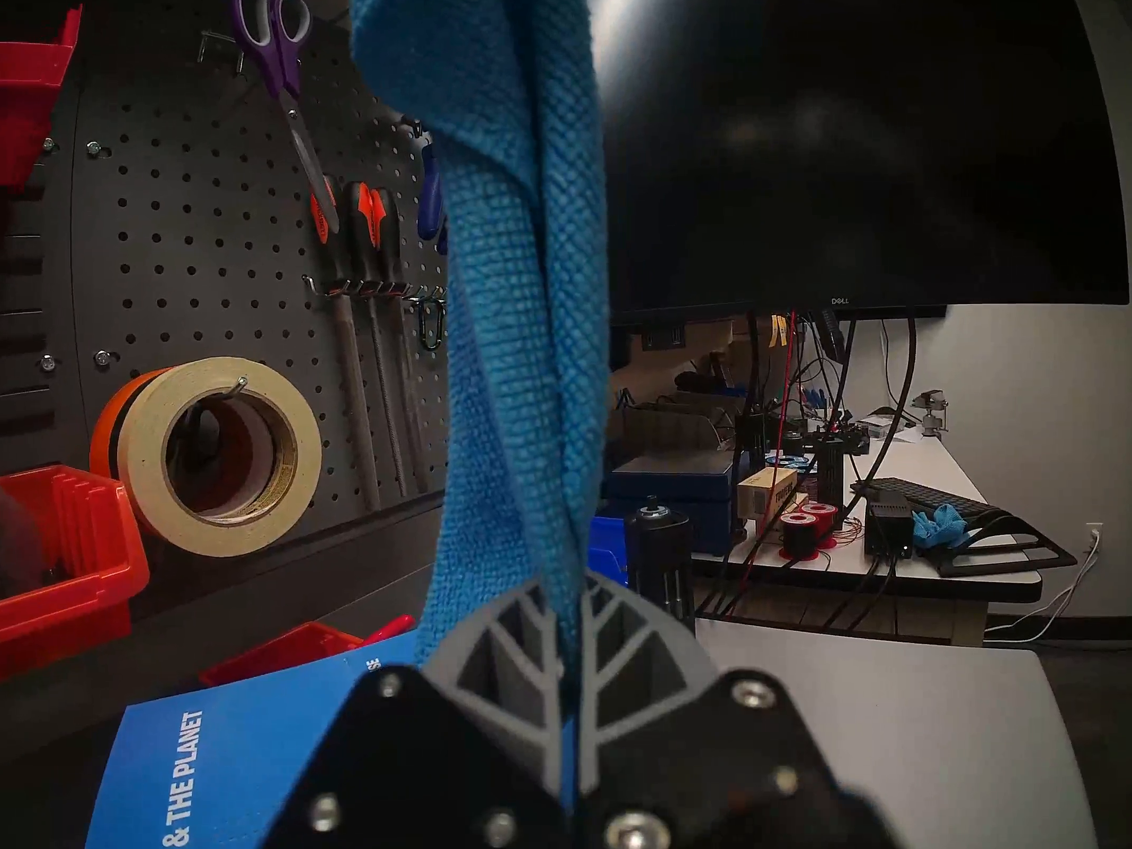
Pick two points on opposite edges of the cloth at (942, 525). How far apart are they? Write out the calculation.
Actual size ≈ 7.8 cm
Endpoints: (914, 530), (965, 522)
Size in pixels = √((965 - 914)² + (530 - 522)²) = 52 px
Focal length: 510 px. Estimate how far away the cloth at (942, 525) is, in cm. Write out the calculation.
Distance = focal length · actual size / size in pixels = 510 · 7.8 / 52 = 76.5 cm
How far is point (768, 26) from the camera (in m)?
0.39
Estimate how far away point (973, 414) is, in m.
1.83
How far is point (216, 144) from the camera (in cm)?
36.2
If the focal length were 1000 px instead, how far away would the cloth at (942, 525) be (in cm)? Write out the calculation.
Distance = focal length · actual size / size in pixels = 1000 · 7.8 / 52 = 150.0 cm
